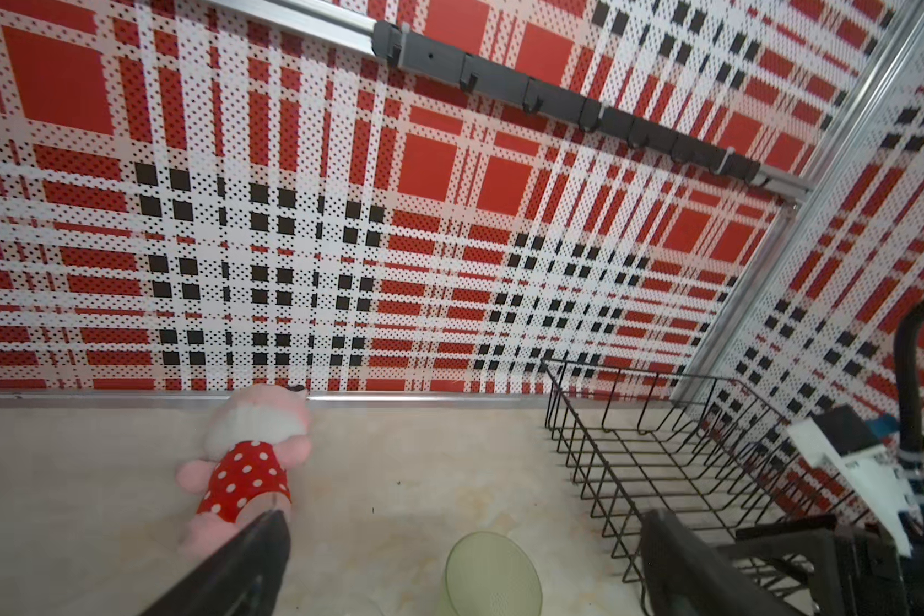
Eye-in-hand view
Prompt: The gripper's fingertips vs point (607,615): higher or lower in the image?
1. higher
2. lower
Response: 1

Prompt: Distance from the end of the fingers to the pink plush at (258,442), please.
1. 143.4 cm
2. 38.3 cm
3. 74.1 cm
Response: 2

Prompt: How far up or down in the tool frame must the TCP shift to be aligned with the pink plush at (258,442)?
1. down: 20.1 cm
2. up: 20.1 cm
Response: 1

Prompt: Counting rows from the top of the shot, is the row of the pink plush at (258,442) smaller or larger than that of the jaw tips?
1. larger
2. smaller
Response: 2

